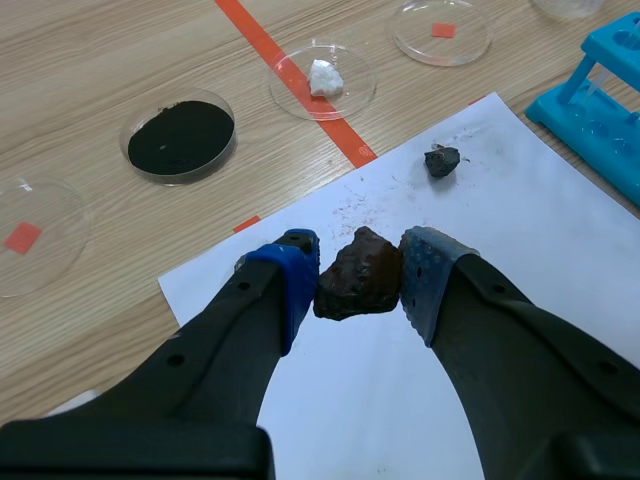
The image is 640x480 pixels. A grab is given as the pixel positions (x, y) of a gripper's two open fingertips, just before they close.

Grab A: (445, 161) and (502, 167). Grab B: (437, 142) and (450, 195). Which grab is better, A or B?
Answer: B

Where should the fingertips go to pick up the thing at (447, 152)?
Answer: [[407, 156], [468, 177]]

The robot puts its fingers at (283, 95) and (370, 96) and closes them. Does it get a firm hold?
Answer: No

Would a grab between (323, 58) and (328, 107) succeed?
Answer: Yes

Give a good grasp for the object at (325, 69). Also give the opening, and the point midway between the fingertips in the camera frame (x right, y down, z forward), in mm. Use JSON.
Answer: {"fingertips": [[297, 82], [355, 82]], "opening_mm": 49, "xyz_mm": [2, -139, 331]}

